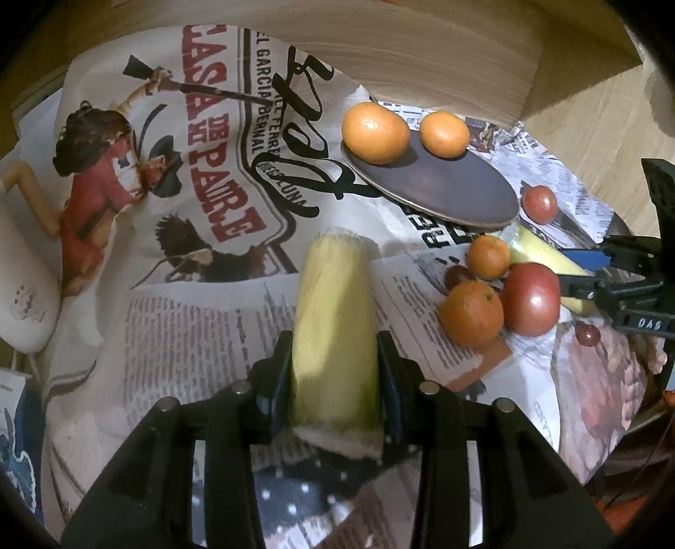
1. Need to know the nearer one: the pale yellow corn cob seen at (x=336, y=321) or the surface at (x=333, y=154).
pale yellow corn cob seen at (x=336, y=321)
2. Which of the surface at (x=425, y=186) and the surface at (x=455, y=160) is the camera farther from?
surface at (x=455, y=160)
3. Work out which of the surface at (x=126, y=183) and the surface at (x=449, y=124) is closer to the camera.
surface at (x=126, y=183)
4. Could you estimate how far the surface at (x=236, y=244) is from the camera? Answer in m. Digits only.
0.164
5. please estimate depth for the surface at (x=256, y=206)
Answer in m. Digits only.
0.191
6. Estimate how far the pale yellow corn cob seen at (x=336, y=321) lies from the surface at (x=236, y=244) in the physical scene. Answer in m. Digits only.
0.100
